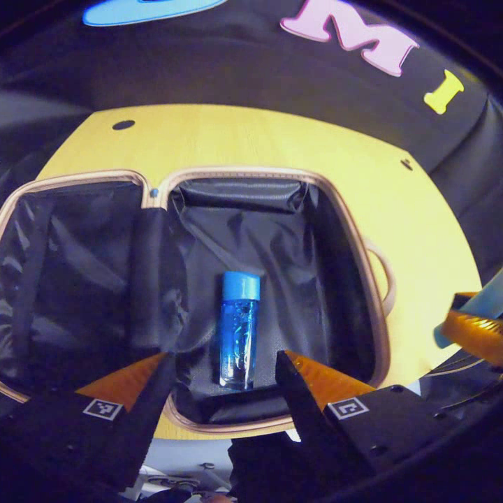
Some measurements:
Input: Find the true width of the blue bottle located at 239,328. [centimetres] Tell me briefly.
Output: The physical width of the blue bottle located at 239,328 comes out to 3.9 centimetres.
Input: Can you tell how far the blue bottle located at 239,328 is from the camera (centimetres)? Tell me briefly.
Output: The camera is separated from the blue bottle located at 239,328 by 21.0 centimetres.
